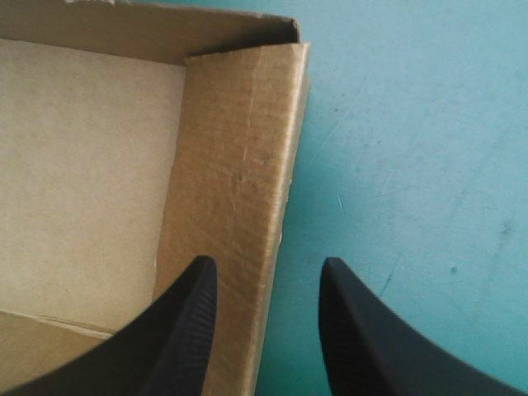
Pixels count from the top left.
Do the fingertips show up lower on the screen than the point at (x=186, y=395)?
No.
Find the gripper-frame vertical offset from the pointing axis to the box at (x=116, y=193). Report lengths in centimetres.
The up/down move of the end effector in its own frame that lines it up with the box at (x=116, y=193) is 2.5 cm down.
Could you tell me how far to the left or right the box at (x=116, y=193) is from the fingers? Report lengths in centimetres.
The sideways correction needed to align the end effector with the box at (x=116, y=193) is 9.3 cm to the left.
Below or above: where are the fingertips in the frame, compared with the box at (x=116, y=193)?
In the frame, the fingertips are below the box at (x=116, y=193).
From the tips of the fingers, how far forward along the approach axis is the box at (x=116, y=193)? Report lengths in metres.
The approach depth from the fingertips to the box at (x=116, y=193) is about 0.132 m.
